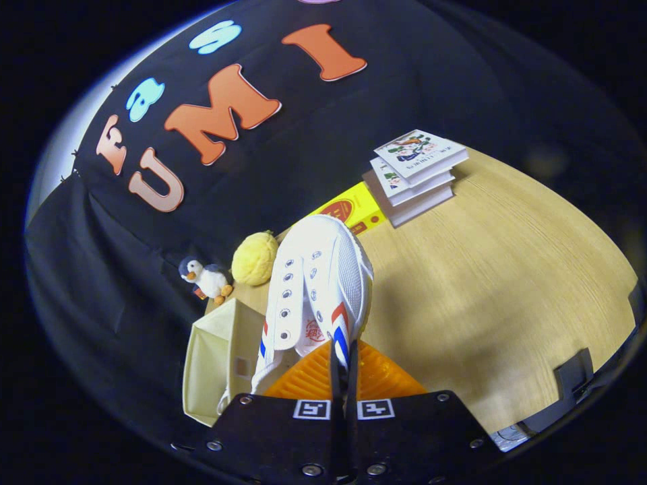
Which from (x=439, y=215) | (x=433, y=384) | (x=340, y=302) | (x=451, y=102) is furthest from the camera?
(x=451, y=102)

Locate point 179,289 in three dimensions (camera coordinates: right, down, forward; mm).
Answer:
(-784, 275, 989)

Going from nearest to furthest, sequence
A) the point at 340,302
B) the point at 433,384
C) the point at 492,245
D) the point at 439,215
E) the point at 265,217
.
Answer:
1. the point at 340,302
2. the point at 433,384
3. the point at 492,245
4. the point at 439,215
5. the point at 265,217

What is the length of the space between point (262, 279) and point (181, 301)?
0.744 m

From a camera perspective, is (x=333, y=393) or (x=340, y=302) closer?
(x=333, y=393)

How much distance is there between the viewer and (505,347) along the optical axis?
0.171m

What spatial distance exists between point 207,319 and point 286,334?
1.048ft

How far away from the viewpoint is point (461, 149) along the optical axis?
34.4cm

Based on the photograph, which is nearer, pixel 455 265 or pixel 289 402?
pixel 289 402

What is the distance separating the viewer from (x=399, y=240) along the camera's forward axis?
42.2cm

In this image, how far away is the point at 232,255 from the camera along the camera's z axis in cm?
101.5

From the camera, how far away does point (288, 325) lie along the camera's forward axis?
0.459ft

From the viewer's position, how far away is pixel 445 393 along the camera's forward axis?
0.057 meters

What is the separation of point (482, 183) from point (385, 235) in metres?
0.260

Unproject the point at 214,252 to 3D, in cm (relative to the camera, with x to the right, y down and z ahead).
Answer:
(-54.0, 5.0, 100.3)

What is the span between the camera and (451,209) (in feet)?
1.278

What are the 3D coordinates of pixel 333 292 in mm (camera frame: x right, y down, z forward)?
(6, 37, 139)

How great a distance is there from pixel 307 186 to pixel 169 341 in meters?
1.108

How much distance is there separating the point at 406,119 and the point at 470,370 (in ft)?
2.550

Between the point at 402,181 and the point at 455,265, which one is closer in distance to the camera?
the point at 455,265

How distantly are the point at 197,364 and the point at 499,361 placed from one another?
0.522 m

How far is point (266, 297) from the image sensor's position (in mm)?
566

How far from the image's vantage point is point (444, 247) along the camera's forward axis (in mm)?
344
